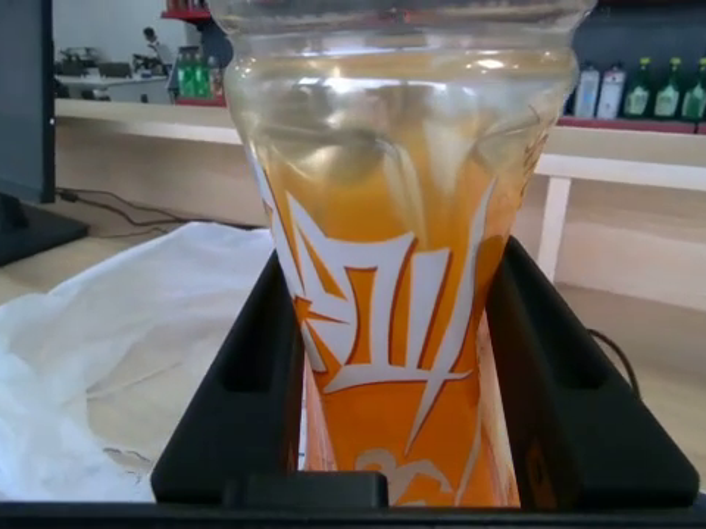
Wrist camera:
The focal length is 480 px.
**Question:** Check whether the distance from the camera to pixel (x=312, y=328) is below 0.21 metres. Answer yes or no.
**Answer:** yes

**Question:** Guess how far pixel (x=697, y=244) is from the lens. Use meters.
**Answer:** 0.471

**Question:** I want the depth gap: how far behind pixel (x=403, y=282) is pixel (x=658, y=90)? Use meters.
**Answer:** 1.619

